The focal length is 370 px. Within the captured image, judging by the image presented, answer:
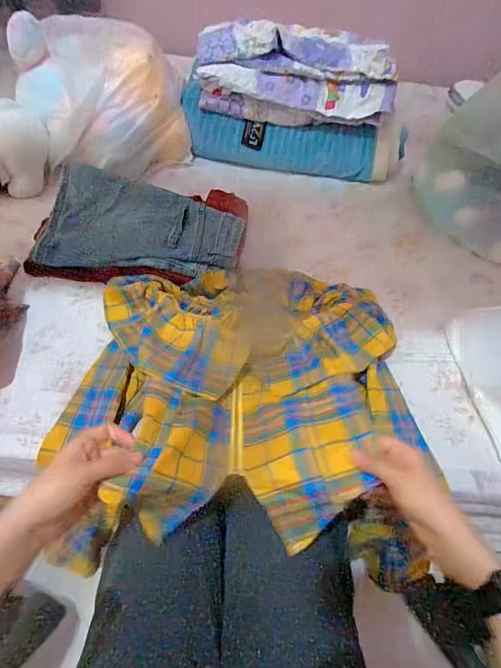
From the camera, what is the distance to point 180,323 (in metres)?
0.546

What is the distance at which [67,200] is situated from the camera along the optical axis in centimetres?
68.3

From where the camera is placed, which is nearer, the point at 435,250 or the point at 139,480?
the point at 139,480

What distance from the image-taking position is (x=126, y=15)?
122.2 cm

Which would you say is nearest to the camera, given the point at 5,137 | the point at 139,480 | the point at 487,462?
the point at 139,480

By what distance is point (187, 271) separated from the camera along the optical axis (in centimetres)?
63.6

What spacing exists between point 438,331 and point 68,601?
85.9 cm

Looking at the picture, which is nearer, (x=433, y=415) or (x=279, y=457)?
(x=279, y=457)

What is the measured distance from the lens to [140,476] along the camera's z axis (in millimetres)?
368

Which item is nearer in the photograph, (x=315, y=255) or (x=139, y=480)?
(x=139, y=480)

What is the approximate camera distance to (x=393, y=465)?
37.7cm

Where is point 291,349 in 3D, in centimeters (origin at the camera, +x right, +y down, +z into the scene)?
(6.3, 2.4, 56.9)

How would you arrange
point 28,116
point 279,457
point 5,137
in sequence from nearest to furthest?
point 279,457
point 5,137
point 28,116

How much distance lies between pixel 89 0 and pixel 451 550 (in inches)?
65.22

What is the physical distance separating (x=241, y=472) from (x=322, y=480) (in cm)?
9.6

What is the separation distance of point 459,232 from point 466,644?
707 millimetres

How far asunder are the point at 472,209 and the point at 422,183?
111mm

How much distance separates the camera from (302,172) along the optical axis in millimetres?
918

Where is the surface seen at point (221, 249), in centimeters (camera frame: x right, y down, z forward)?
(-5.2, -15.0, 66.4)

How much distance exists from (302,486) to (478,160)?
677mm

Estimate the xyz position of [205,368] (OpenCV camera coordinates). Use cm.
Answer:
(-6.1, 4.7, 51.2)

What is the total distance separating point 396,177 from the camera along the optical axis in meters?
0.917

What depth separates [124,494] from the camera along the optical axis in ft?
1.168
